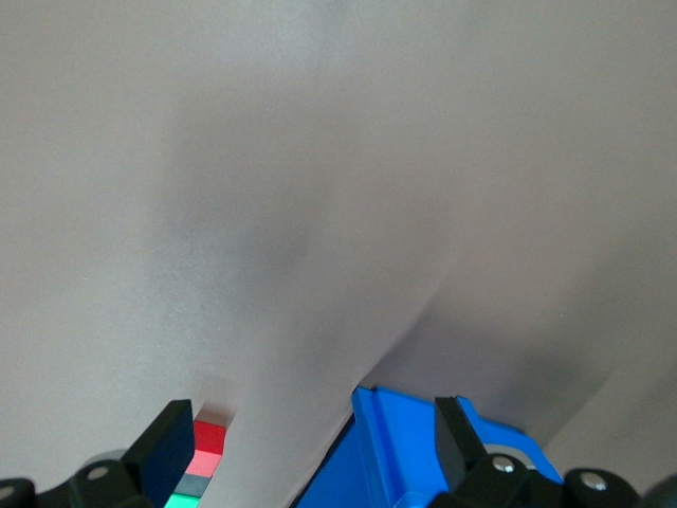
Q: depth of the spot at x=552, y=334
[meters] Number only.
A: 0.439
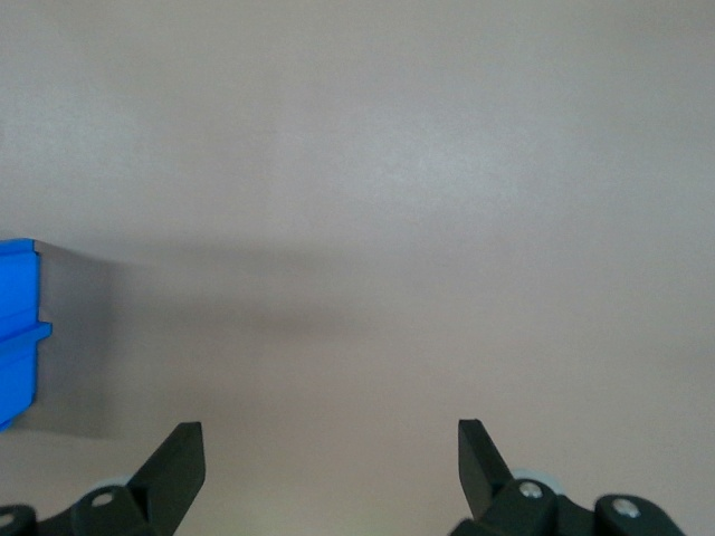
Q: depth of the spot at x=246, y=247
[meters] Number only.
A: 0.587
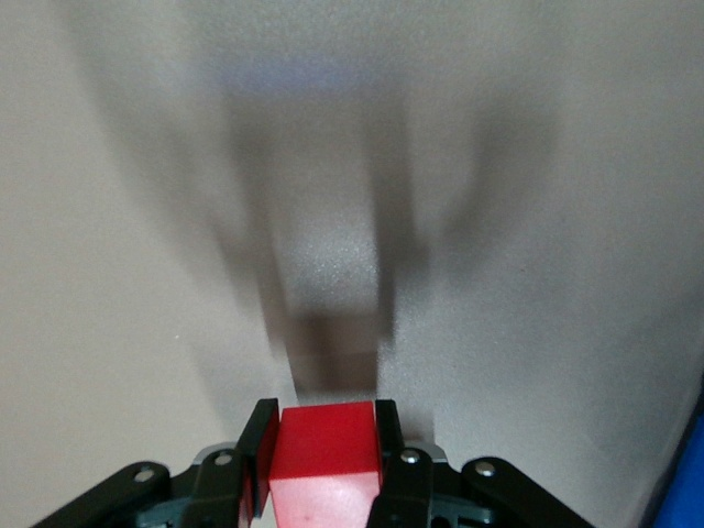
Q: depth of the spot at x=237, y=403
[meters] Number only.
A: 0.187
